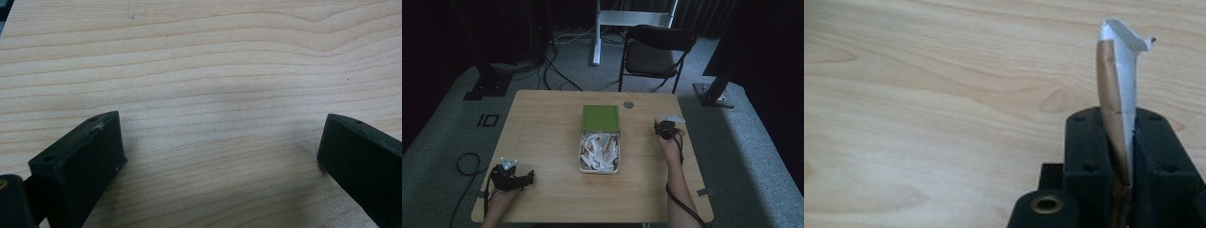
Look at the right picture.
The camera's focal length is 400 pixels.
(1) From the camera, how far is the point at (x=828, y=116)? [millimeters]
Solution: Approximately 194 millimetres.
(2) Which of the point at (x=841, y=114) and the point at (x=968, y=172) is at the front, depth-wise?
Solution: The nearer one is the point at (x=968, y=172).
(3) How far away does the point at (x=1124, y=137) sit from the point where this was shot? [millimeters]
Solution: 93 millimetres.
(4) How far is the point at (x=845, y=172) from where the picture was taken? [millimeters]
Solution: The camera is 174 millimetres from the point at (x=845, y=172).
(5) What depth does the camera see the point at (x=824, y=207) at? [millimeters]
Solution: It's roughly 166 millimetres from the lens.
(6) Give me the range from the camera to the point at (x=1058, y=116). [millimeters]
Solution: I'd estimate 177 millimetres.
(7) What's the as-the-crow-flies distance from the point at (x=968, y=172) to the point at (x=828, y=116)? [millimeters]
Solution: 72 millimetres
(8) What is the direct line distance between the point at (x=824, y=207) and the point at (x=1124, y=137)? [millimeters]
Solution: Somewhere around 125 millimetres.
